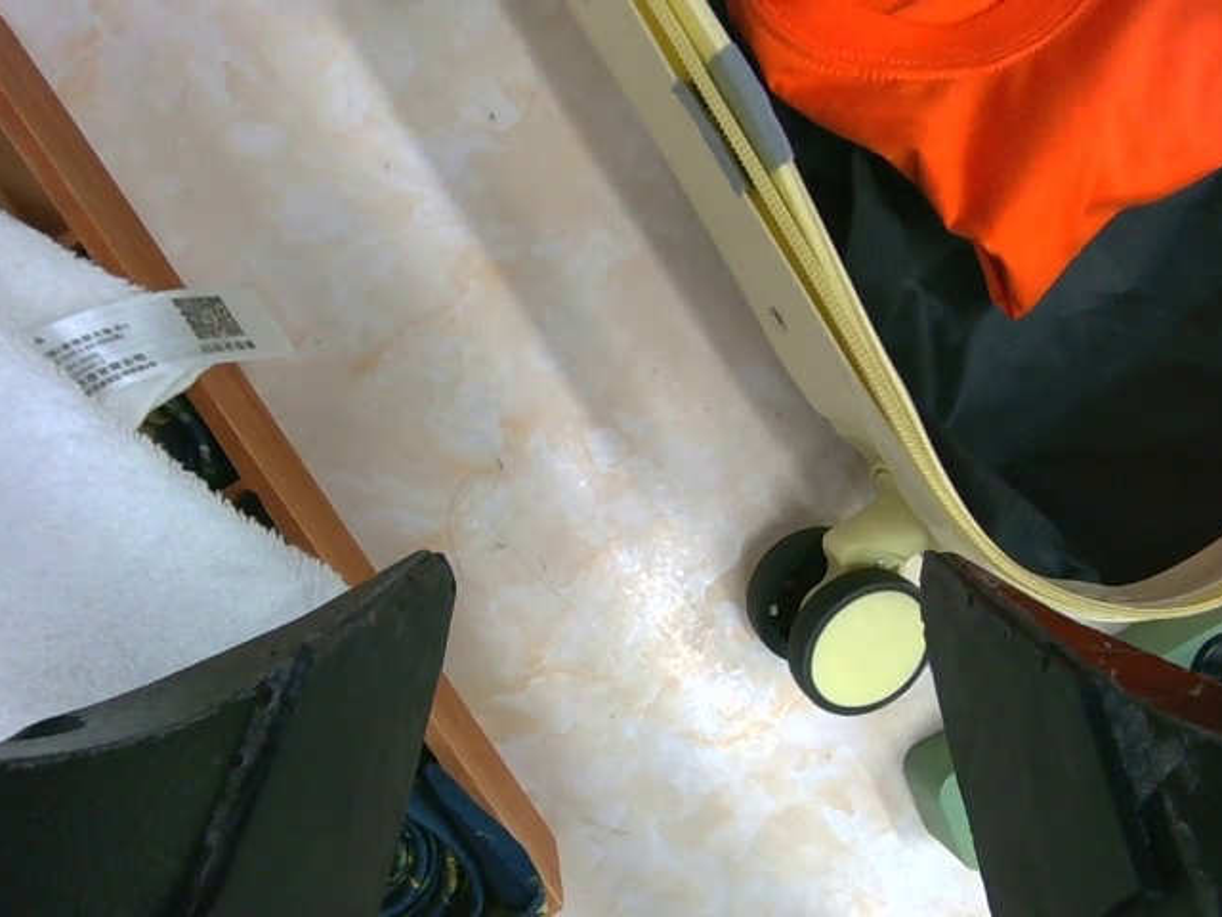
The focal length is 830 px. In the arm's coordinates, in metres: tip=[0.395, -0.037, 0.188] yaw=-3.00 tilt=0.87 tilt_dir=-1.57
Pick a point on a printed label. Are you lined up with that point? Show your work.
Printed label: at (153, 335)
Going straight down, the gripper lands at: (606, 502)
Error right in the picture ~ -0.128 m
Error up in the picture ~ 0.050 m
Picture right, in the arm's axes = (cos(yaw), sin(yaw)) = (cos(-3.00), sin(-3.00)) = (-0.990, -0.141)
Picture up, in the arm's axes = (-sin(yaw), cos(yaw)) = (0.141, -0.990)
Move = error right * picture right + error up * picture up = -0.128 * (-0.990, -0.141) + 0.050 * (0.141, -0.990) = (0.134, -0.031) m
New position = tip + move = (0.395, -0.037) + (0.134, -0.031) = (0.529, -0.068) m
Length of the move = sqrt(0.134**2 + (-0.031)**2) = 0.138 m
Lined up (within 0.02 m)? 0.138 >= 0.02, so no
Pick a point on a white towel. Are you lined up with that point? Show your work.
White towel: at (12, 497)
Going straight down, the gripper lands at: (606, 502)
Error right in the picture ~ -0.142 m
Error up in the picture ~ 0.008 m
Picture right, in the arm's axes = (cos(yaw), sin(yaw)) = (cos(-3.00), sin(-3.00)) = (-0.990, -0.141)
Picture up, in the arm's axes = (-sin(yaw), cos(yaw)) = (0.141, -0.990)
Move = error right * picture right + error up * picture up = -0.142 * (-0.990, -0.141) + 0.008 * (0.141, -0.990) = (0.142, 0.012) m
New position = tip + move = (0.395, -0.037) + (0.142, 0.012) = (0.537, -0.025) m
Length of the move = sqrt(0.142**2 + 0.012**2) = 0.143 m
Lined up (within 0.02 m)? 0.143 >= 0.02, so no
